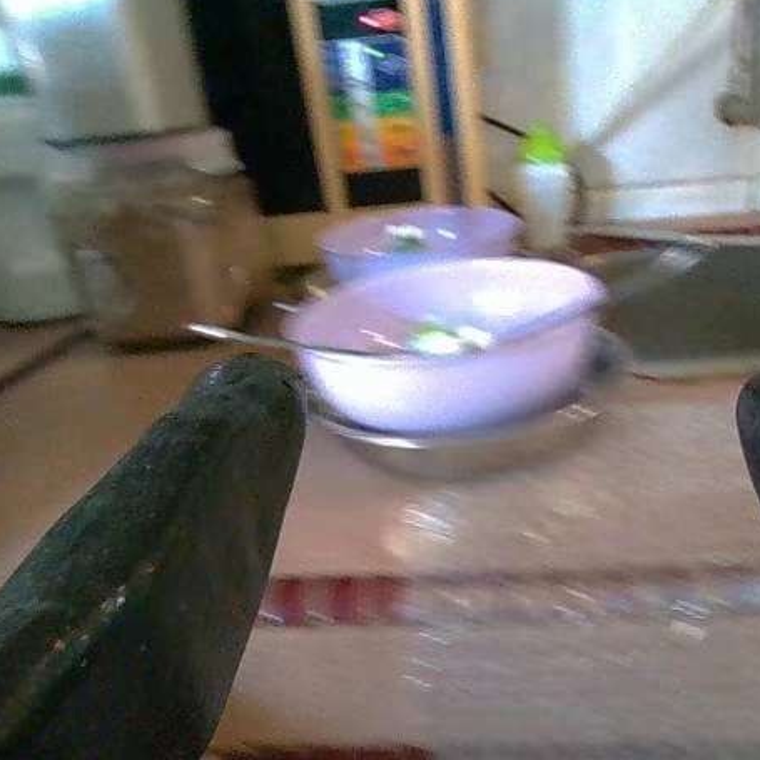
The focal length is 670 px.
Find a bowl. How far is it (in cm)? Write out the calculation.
Location: (456, 233)
Edge pixels: (321, 254), (518, 220)
Span in the image = sqrt((518 - 321)^2 + (254 - 220)^2) = 200 px
Actual span ≈ 14.7 cm
Depth = focal length * actual span / span in the image = 670 * 14.7 / 200 = 49.2 cm
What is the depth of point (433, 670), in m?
0.249
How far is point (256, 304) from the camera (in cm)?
52.6
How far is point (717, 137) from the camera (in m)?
0.701
